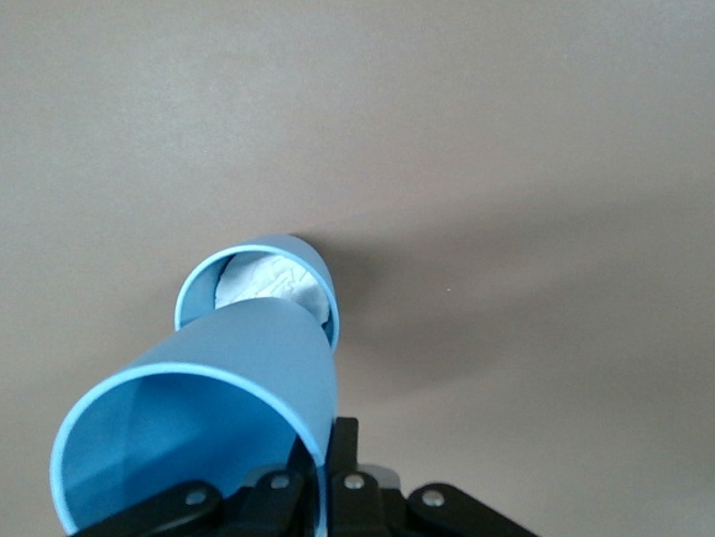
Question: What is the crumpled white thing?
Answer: Looks like tissue or paper

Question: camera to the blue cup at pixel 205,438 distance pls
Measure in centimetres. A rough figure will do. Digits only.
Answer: 19

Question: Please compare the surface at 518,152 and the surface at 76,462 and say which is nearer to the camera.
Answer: surface at 76,462

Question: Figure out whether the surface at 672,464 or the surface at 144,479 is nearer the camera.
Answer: surface at 144,479

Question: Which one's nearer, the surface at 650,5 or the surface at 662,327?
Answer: surface at 650,5

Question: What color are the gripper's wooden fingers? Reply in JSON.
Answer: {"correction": "The gripper's fingers don't look wooden; they are black with metal screws.", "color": "black"}

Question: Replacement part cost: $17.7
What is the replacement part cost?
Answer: $17.7

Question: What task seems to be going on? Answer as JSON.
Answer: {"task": "gripping one cup and moving it near or into another cup, possibly to stack them"}

